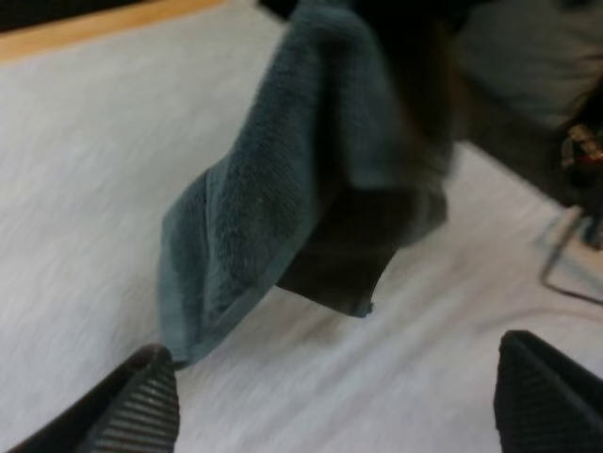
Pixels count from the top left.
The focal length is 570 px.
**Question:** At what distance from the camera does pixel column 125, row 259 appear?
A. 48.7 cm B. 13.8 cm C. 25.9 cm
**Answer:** A

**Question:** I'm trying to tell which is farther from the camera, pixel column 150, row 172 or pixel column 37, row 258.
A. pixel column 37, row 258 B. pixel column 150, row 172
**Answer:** B

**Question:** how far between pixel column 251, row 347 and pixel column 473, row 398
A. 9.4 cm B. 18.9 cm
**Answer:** B

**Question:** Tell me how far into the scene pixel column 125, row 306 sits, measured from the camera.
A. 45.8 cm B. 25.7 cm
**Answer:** A

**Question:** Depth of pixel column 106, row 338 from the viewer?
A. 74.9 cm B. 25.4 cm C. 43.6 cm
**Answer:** C

